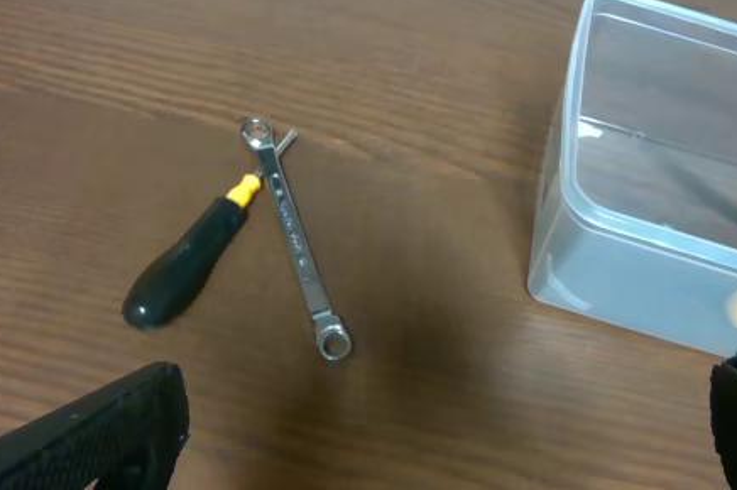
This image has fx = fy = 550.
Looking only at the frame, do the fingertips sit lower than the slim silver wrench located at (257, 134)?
Yep.
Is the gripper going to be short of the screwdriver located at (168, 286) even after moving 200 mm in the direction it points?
Nope.
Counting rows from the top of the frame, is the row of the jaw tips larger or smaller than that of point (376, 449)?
Smaller.
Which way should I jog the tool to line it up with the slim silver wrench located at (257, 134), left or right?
Left.
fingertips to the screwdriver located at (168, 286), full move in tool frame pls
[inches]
Left: 5.4 in / down: 3.4 in / forward: 5.7 in.
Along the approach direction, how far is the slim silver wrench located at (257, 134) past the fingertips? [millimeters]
About 261 mm.
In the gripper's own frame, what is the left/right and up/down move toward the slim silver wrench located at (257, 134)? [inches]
Left: 4.9 in / down: 2.1 in.
